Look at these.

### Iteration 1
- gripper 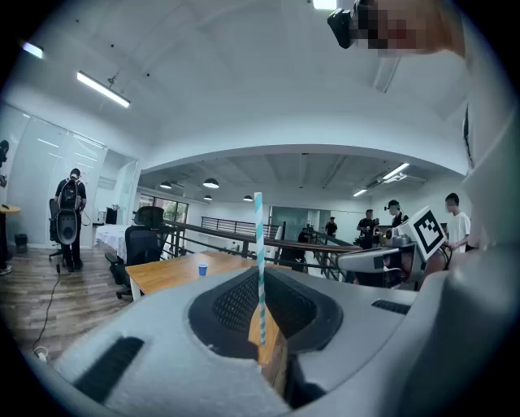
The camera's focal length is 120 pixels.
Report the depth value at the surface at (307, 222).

6.37 meters

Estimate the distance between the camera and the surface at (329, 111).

1.28 meters


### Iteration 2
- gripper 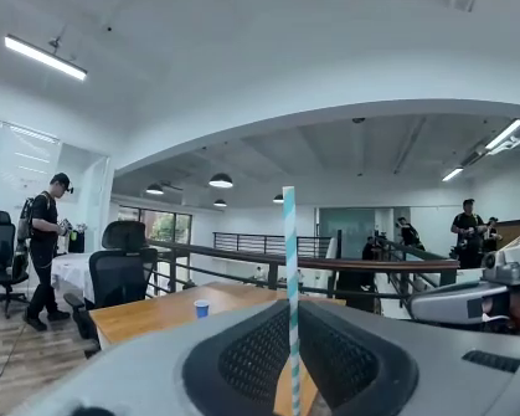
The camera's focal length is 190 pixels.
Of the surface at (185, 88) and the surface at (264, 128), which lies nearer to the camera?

the surface at (264, 128)

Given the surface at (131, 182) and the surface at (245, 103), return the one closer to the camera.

the surface at (245, 103)

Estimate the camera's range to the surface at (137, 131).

3.02 meters

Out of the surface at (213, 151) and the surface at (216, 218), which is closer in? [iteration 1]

the surface at (213, 151)

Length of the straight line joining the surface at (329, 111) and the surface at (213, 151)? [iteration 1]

1.79 meters

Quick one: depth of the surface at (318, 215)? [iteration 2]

6.50 meters

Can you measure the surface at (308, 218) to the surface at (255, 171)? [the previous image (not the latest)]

3.74 meters

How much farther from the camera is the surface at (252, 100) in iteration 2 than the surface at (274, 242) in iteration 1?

0.34 meters

